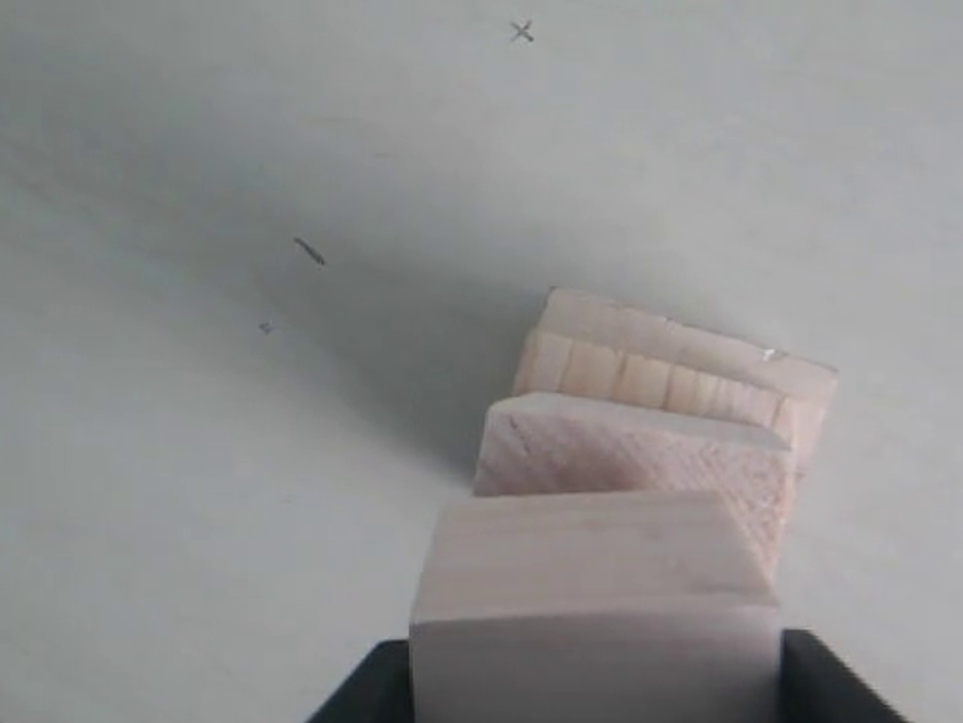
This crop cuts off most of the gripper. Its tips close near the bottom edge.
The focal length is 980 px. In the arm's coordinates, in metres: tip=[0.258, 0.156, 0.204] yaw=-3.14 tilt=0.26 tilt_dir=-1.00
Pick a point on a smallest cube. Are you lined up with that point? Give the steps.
Smallest cube: at (596, 696)
Where the gripper would land: (591, 712)
Error right in the image ≈ 0.002 m
Error up in the image ≈ 0.007 m
Image right, in the arm's axes = (cos(yaw), sin(yaw)) = (cos(-3.14), sin(-3.14)) = (-1.000, -0.002)
Image up, in the arm's axes = (-sin(yaw), cos(yaw)) = (0.002, -1.000)
Move = error right × image right + error up × image up = 0.002 × (-1.000, -0.002) + 0.007 × (0.002, -1.000) = (-0.002, -0.007) m
Target = tip + move = (0.258, 0.156) + (-0.002, -0.007) = (0.256, 0.149) m
Length of the move = √((-0.002)² + (-0.007)²) = 0.007 m
Lined up (within 0.02 m)? 0.007 < 0.02, so yes
